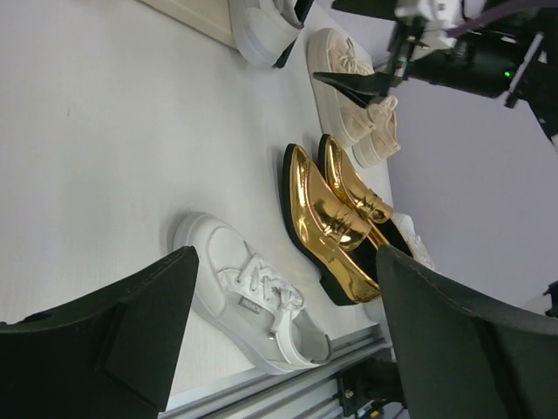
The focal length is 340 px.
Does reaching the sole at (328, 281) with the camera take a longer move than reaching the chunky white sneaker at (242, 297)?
yes
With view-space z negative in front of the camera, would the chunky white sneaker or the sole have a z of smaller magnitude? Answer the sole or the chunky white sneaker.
the chunky white sneaker
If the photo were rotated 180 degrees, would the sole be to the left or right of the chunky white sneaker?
left
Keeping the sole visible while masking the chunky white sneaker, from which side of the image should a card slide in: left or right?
left
